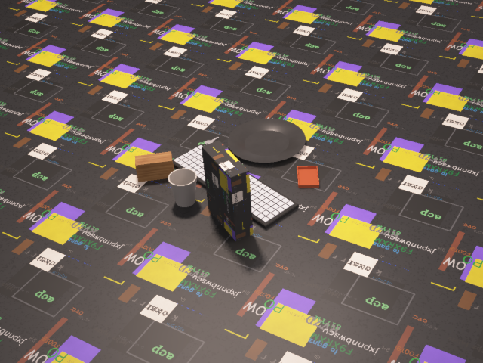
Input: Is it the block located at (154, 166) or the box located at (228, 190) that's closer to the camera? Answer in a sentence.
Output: Comparing how far the block located at (154, 166) and the box located at (228, 190) are from the camera, the nearer is the box.
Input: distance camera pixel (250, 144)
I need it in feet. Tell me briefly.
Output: The distance from the camera to pixel (250, 144) is 7.7 feet.
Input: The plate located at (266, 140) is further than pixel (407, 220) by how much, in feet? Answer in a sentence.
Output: The range offset of the plate located at (266, 140) beyond pixel (407, 220) is 1.1 feet.
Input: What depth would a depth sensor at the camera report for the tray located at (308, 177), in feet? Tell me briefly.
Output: The tray located at (308, 177) sits 7.2 feet from the camera.
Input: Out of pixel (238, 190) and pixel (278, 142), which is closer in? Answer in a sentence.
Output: Of pixel (238, 190) and pixel (278, 142), nearest the camera position is pixel (238, 190).
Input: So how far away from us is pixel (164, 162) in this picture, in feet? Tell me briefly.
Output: The depth of pixel (164, 162) is 7.2 feet.
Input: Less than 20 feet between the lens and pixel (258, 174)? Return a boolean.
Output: true
